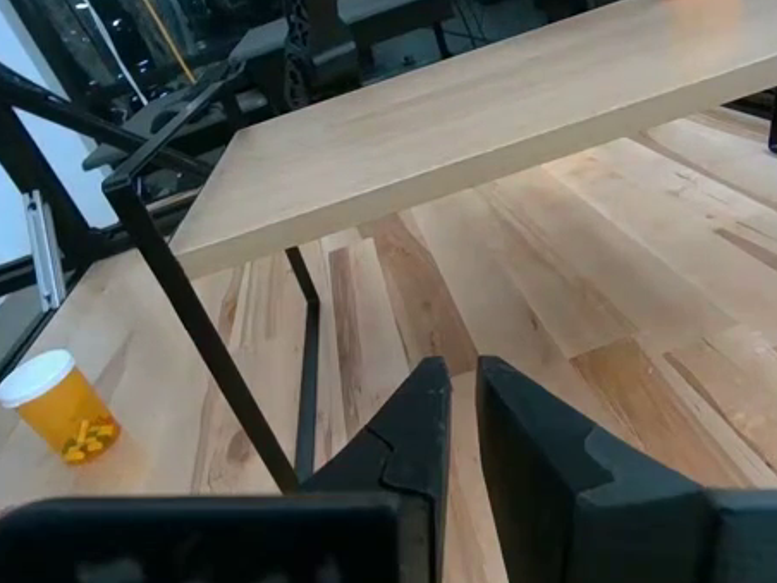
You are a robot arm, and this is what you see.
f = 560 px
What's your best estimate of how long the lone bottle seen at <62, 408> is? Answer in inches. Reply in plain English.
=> The length of the lone bottle seen at <62, 408> is about 2.9 inches.
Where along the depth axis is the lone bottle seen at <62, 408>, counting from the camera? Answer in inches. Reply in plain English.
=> Looking through the camera, the lone bottle seen at <62, 408> is about 13.4 inches away.
